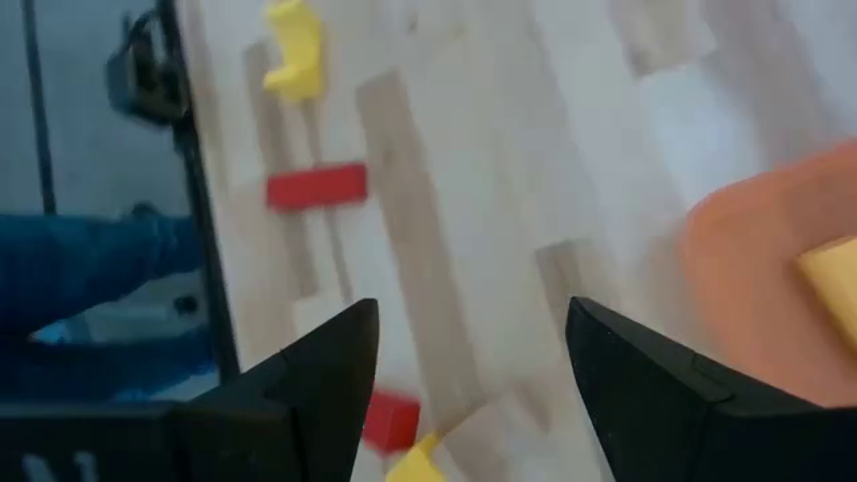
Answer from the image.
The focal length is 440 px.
Prompt: The yellow block at column 296, row 79 and the red block at column 326, row 186, which one is more close to the robot fingers?
Response: The red block

Prompt: Can you confirm the orange tray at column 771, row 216 lies to the right of the end effector?
Response: Yep

Prompt: Measured only along the gripper's pointing direction, how far away from the fingertips is the orange tray?
Response: About 12.6 centimetres

